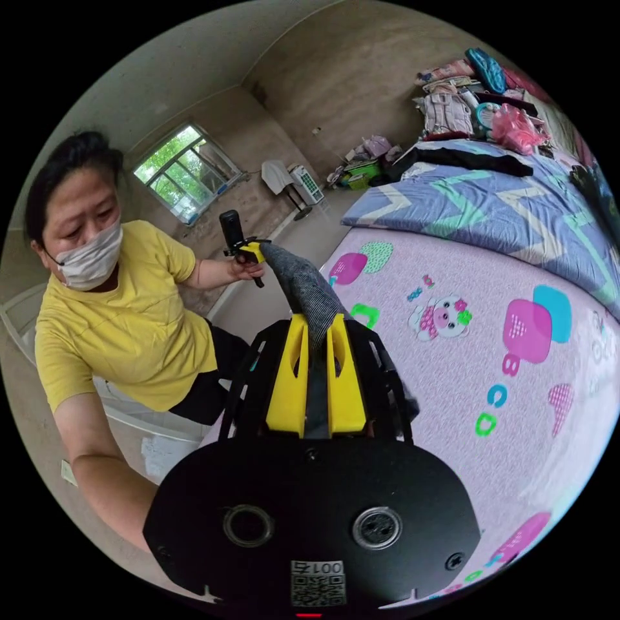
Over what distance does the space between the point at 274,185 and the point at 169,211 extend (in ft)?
5.454

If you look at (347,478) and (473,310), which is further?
(473,310)

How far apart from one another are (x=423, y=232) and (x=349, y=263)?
0.905ft

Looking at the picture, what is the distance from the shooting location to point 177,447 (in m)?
0.664

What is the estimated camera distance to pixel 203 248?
94.63 inches

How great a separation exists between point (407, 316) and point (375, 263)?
21.7 centimetres

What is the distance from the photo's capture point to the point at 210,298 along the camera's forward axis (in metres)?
2.670

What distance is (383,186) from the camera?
654 millimetres

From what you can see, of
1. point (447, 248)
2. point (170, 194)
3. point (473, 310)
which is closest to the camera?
point (473, 310)

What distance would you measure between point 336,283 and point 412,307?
0.855 feet

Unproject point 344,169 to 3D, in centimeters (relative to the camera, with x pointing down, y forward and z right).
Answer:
(-244.5, 242.4, 53.6)

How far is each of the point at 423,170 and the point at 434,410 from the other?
937 mm

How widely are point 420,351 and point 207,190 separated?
3321mm

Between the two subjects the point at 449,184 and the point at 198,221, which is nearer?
the point at 449,184

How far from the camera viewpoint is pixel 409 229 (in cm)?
52.0

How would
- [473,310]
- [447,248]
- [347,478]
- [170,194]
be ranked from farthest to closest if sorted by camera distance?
[170,194] > [447,248] > [473,310] > [347,478]

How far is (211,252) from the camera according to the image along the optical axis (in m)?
2.495

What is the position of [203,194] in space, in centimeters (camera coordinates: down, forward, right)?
(-190.2, 215.5, -168.9)

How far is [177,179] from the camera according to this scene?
71.10 inches

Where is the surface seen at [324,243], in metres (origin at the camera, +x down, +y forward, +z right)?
(-0.905, 2.136, 0.149)

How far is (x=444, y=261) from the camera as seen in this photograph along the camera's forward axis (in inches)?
16.06

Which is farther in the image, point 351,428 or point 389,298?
point 389,298

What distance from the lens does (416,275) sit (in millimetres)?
441
